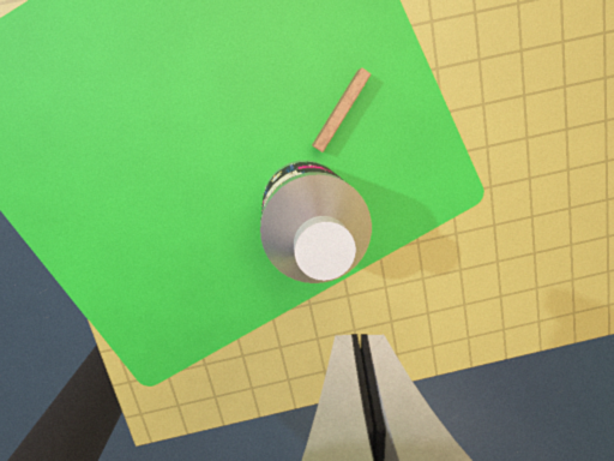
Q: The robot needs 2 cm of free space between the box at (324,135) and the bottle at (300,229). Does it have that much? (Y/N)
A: N
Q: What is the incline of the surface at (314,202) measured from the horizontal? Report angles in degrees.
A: 53
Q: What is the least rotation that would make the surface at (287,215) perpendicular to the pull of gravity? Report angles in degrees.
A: 53
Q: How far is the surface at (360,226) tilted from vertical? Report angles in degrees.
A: 37
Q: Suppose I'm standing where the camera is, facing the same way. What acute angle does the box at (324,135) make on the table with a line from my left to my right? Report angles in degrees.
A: 58
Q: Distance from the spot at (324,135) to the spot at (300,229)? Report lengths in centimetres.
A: 12
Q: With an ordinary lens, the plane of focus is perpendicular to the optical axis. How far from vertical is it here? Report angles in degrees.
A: 75
